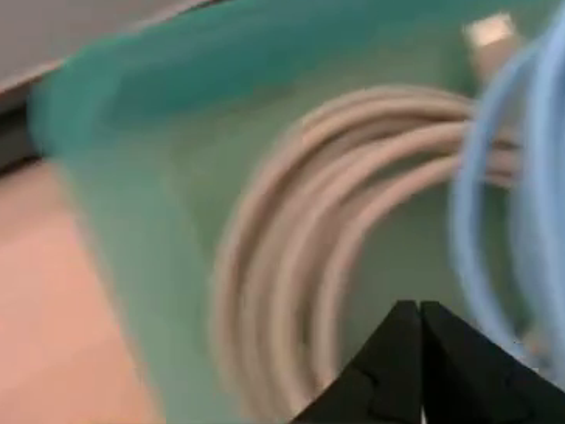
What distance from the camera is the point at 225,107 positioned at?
0.186 metres

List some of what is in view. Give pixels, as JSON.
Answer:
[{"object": "beige cable", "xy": [318, 257]}]

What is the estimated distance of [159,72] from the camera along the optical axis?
180mm

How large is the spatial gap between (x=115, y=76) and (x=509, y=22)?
0.463ft

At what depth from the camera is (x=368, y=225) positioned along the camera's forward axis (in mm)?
159

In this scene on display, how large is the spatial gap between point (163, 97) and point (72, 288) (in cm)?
7.5

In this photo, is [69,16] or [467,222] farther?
[69,16]

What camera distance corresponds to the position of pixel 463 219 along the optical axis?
14.7 centimetres

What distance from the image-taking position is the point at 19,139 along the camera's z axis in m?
0.188

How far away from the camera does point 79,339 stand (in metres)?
0.191

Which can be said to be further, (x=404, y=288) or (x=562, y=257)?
(x=404, y=288)

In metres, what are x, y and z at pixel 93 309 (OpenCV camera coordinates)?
(-0.066, 0.035, 0.191)

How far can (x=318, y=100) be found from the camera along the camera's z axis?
0.183 m

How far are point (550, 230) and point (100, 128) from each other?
0.491 ft

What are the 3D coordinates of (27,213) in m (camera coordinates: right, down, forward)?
(-0.087, 0.001, 0.191)

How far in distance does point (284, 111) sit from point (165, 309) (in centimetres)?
8.2

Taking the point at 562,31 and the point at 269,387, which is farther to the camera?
the point at 269,387

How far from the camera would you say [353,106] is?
16.9 centimetres
